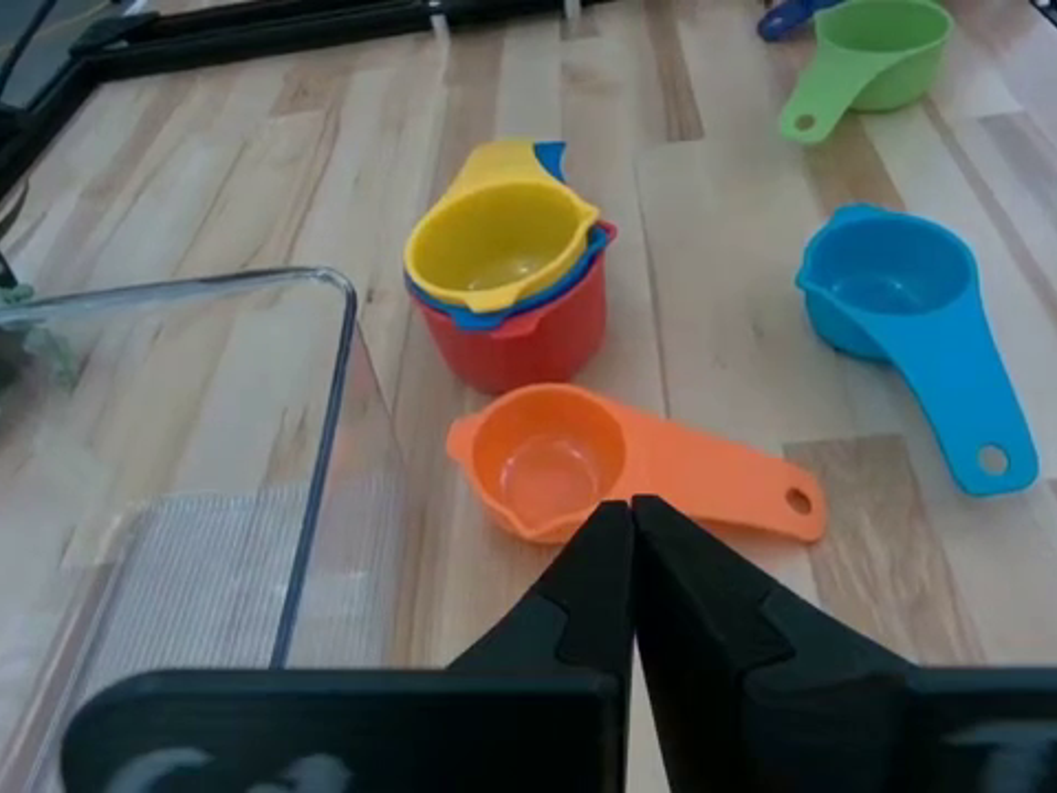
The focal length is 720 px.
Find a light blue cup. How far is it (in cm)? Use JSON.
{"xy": [895, 289], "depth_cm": 31.2}
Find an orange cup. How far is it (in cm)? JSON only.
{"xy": [553, 468], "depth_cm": 27.9}
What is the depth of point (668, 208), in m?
0.381
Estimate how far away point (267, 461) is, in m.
0.309
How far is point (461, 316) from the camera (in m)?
0.267
